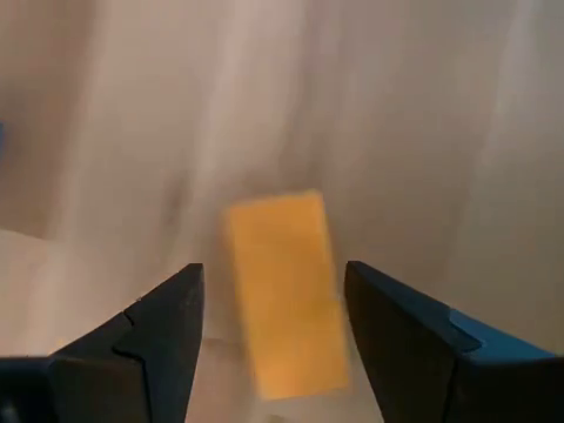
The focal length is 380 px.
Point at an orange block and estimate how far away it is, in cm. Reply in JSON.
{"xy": [288, 295], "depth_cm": 11.5}
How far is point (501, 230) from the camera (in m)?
0.130
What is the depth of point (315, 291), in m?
0.115
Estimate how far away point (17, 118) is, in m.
0.133
